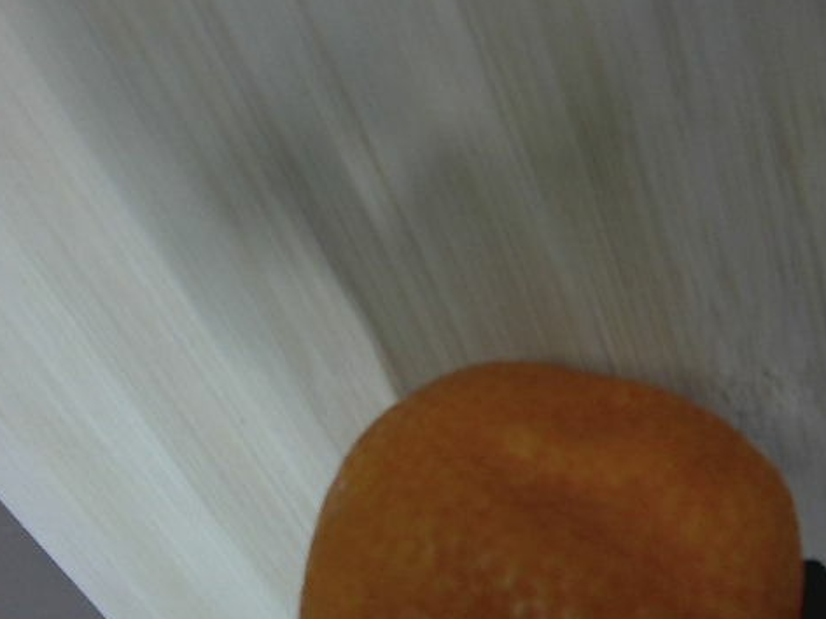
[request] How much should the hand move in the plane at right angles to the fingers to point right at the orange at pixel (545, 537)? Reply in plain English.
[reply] 0.0 cm to the right and 2.8 cm up in the tool frame.
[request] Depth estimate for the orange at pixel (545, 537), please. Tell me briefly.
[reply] 11.5 cm or so.
